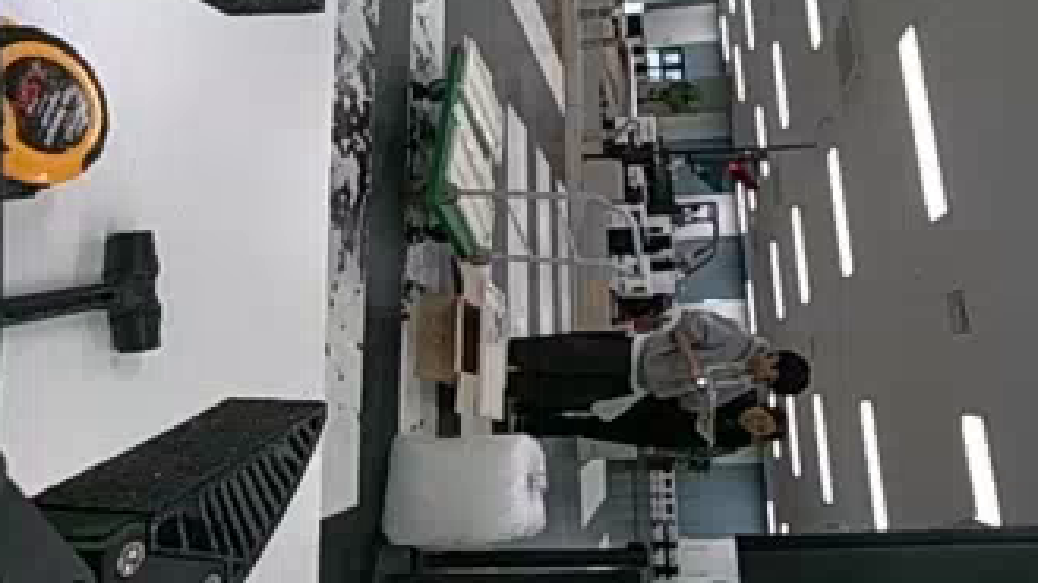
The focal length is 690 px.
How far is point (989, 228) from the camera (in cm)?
364.9
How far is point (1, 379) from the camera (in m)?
0.329
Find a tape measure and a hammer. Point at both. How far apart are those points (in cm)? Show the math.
Tape measure: pixel (55, 108), depth ~ 32.2 cm
Hammer: pixel (121, 294), depth ~ 38.5 cm
Gap in the image plane ~ 9.7 cm
Depth gap = 38.5 - 32.2 = 6.3 cm
Total distance = sqrt(gap in the image plane**2 + depth gap**2) = sqrt(9.7**2 + 6.3**2) = 11.6 cm
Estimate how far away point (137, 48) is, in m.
0.431
